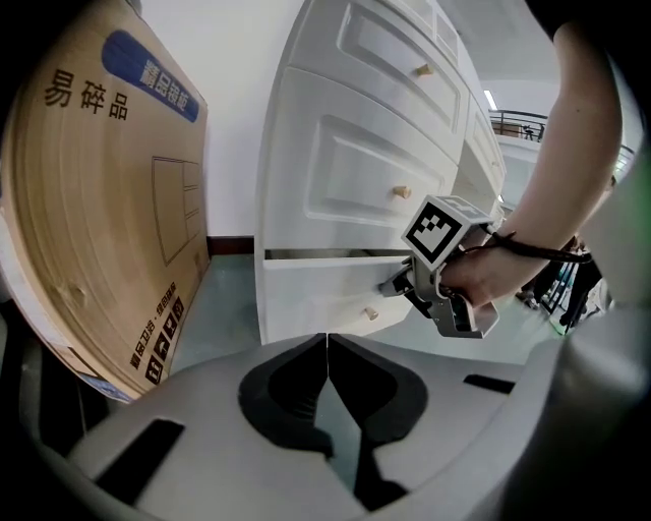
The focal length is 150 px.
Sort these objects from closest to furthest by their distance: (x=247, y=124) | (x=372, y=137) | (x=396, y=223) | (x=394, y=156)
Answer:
(x=372, y=137) → (x=394, y=156) → (x=396, y=223) → (x=247, y=124)

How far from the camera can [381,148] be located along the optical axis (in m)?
0.175

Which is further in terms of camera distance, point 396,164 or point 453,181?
point 453,181

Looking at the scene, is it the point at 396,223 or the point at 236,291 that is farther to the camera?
the point at 236,291

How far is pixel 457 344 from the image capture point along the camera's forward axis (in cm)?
44.1

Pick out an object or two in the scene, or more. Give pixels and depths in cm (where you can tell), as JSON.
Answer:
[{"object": "white dressing table", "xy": [346, 153], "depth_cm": 16.3}, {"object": "leaning cardboard box", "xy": [103, 203]}, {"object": "floor", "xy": [220, 296], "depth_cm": 45.7}]

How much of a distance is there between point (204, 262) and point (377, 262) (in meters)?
0.676

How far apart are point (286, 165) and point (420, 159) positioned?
22.1 centimetres

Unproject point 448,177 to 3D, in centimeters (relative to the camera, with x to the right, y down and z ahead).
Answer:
(26.1, -17.7, 25.6)

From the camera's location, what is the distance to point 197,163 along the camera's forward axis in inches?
15.25

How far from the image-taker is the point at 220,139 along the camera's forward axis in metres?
0.434

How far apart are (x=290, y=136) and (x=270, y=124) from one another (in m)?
0.025

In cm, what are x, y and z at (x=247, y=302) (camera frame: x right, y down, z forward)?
(-26.0, 14.3, 46.7)

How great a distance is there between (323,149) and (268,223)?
0.352 ft

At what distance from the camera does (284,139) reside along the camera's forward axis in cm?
13.3

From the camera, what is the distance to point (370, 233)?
241 mm

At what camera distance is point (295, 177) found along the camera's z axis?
0.516 ft

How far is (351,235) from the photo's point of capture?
0.228m
